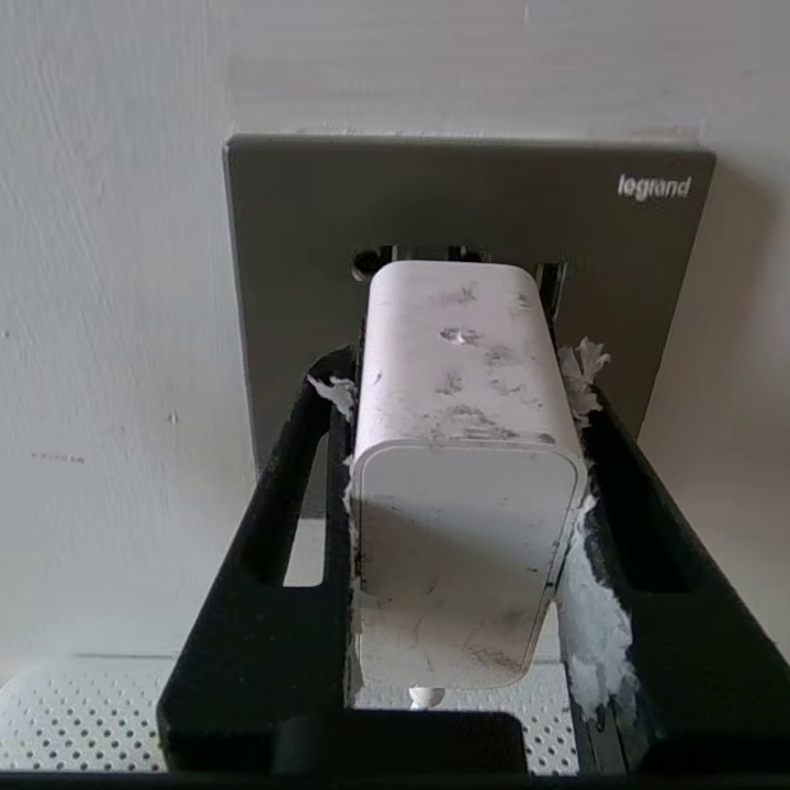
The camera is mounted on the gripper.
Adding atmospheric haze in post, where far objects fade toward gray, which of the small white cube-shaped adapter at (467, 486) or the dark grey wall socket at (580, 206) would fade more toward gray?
The dark grey wall socket
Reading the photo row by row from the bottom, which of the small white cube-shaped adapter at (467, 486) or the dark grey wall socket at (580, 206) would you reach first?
The small white cube-shaped adapter
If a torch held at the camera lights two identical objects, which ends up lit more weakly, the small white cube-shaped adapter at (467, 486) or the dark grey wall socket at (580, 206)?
The dark grey wall socket
